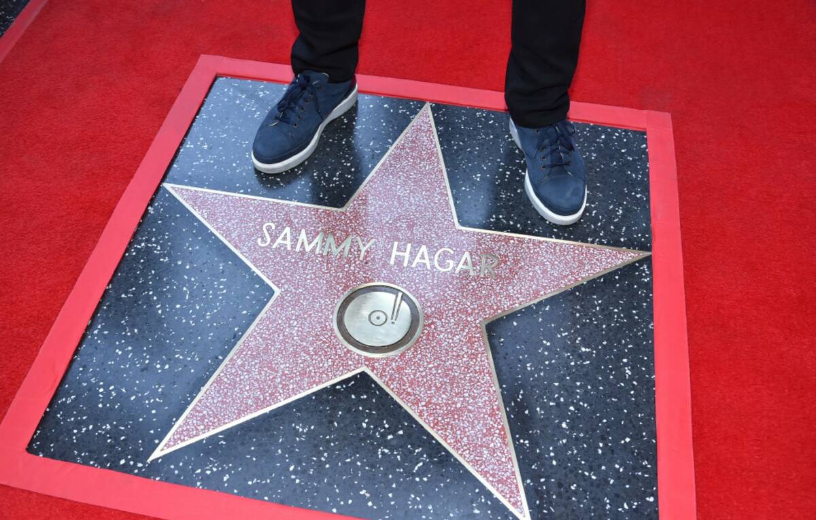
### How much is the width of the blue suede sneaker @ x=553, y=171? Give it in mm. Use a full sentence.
The width of the blue suede sneaker @ x=553, y=171 is 118 mm.

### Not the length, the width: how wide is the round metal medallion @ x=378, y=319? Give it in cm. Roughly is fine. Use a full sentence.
The true width of the round metal medallion @ x=378, y=319 is 15 cm.

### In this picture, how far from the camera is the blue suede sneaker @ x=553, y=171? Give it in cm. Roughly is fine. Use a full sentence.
Looking through the camera, the blue suede sneaker @ x=553, y=171 is about 175 cm away.

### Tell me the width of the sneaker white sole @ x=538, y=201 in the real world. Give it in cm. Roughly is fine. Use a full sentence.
In reality, the sneaker white sole @ x=538, y=201 is 11 cm wide.

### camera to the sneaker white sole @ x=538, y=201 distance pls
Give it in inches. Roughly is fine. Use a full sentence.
The sneaker white sole @ x=538, y=201 appears at a camera distance of 69 in.

